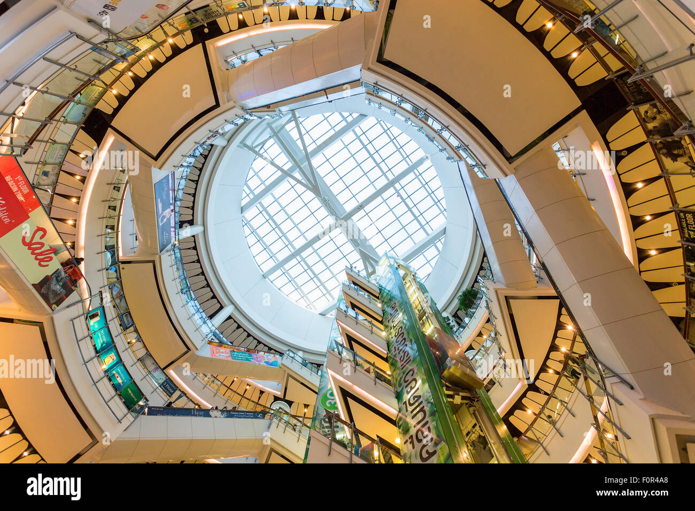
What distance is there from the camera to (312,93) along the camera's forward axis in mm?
9266

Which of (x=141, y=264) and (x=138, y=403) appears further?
(x=141, y=264)

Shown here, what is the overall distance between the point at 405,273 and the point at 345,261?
12093mm

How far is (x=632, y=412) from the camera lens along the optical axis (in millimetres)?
4945

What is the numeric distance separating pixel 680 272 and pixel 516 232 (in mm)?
4387

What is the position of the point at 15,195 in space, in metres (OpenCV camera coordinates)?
(-5.70, -1.02, 5.68)

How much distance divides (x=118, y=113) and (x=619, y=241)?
13442 mm

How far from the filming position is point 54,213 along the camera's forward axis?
918cm

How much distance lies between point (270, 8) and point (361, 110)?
10547mm

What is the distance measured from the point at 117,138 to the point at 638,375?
42.7ft

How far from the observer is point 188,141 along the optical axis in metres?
10.2

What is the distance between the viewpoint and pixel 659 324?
528 centimetres

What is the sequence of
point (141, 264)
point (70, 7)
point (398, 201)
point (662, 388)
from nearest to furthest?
1. point (70, 7)
2. point (662, 388)
3. point (141, 264)
4. point (398, 201)

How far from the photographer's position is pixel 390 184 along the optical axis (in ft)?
79.3

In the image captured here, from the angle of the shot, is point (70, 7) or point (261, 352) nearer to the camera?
point (70, 7)

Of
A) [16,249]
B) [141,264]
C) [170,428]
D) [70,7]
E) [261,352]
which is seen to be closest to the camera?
[70,7]

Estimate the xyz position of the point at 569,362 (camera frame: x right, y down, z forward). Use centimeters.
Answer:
(476, 229, 711)

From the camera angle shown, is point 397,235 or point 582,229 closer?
point 582,229

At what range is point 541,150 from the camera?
22.8ft

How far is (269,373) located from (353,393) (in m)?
10.8

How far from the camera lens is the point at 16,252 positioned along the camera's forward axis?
6.05m

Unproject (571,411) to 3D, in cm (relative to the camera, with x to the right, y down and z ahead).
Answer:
(534, 373, 791)

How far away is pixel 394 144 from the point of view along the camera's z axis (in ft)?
77.2
